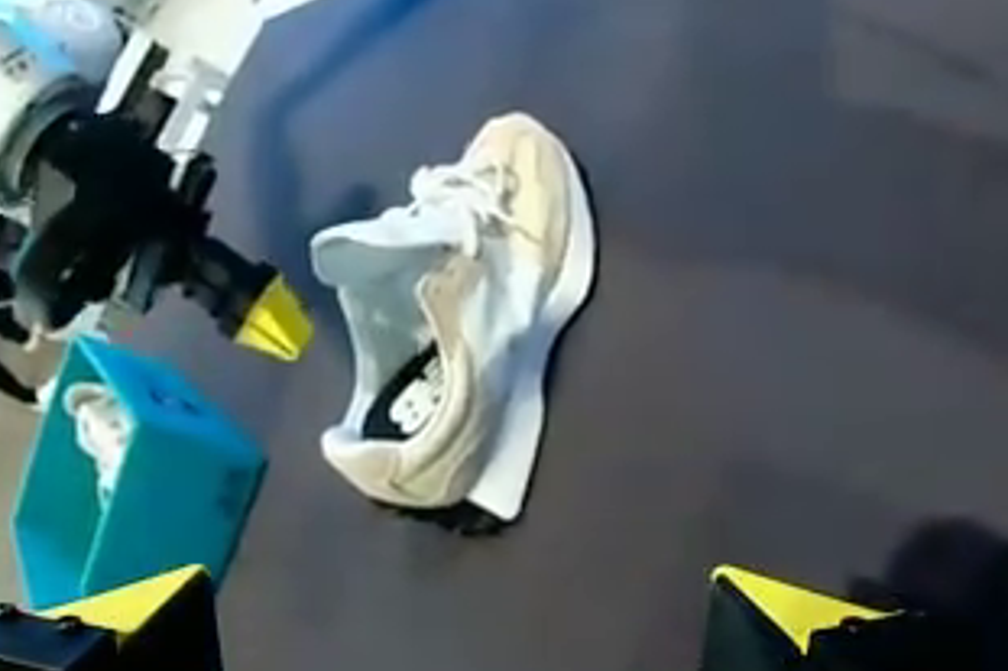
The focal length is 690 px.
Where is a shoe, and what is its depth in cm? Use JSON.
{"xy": [465, 322], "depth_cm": 38.5}
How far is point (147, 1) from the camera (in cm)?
549.1
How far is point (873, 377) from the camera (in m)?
0.300
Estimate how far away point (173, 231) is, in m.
0.338
